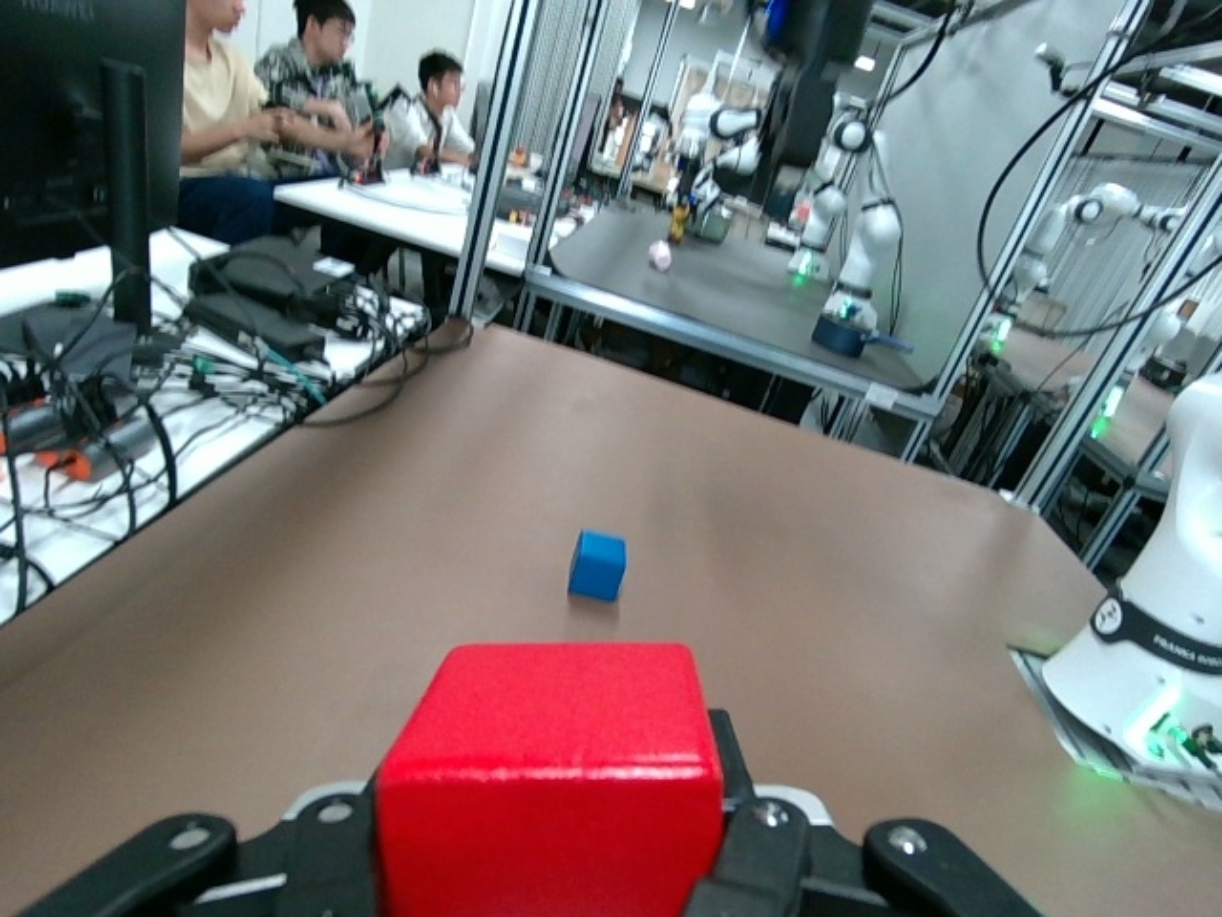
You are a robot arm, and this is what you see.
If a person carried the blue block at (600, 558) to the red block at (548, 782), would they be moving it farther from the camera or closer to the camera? Closer
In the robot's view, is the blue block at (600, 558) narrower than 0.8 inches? Nope
